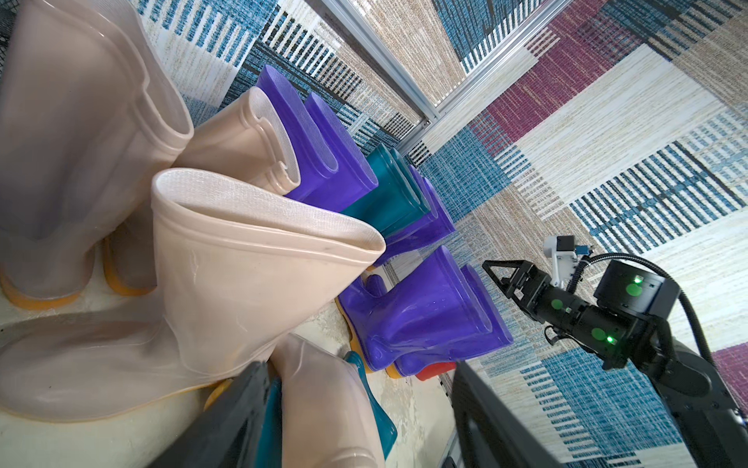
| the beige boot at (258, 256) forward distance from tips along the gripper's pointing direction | 8.2 cm |
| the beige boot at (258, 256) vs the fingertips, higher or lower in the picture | higher |
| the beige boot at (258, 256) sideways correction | 6.7 cm left |
